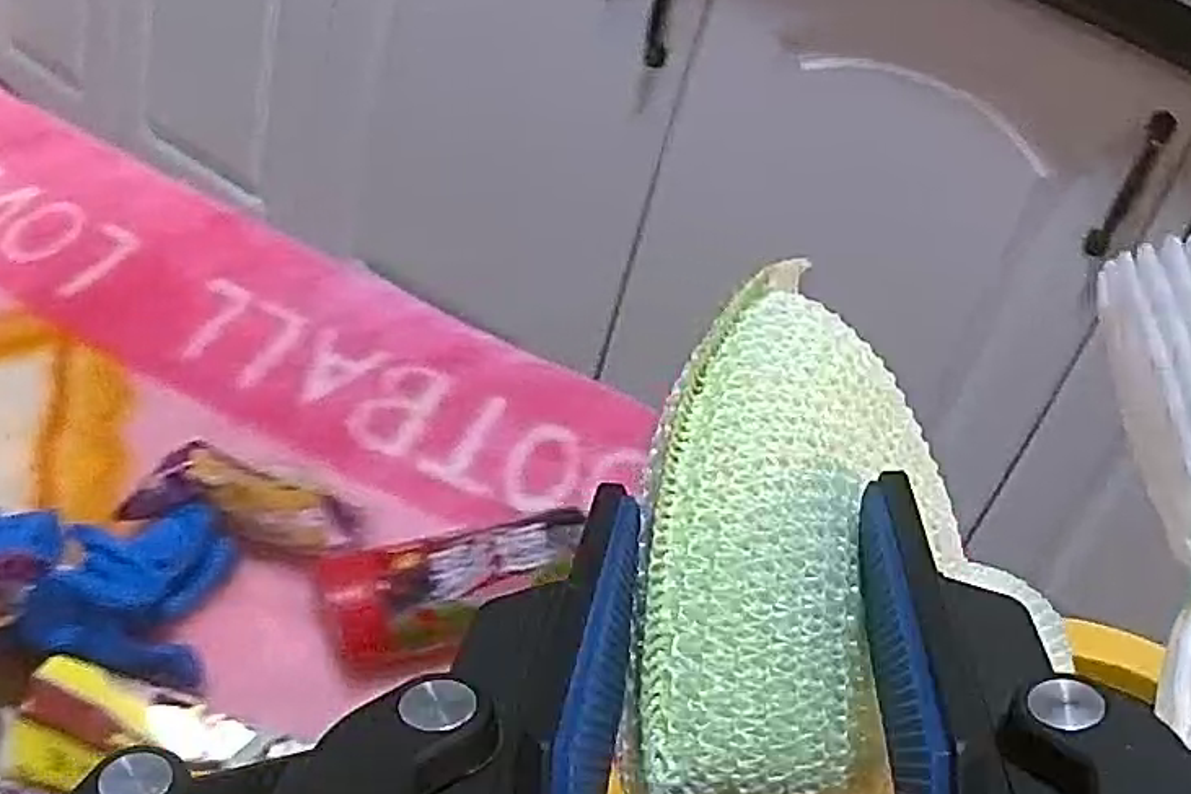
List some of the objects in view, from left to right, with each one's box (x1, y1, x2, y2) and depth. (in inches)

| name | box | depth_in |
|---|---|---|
| purple candy wrapper | [119, 440, 362, 556] | 10.9 |
| red snack wrapper | [310, 510, 585, 670] | 10.4 |

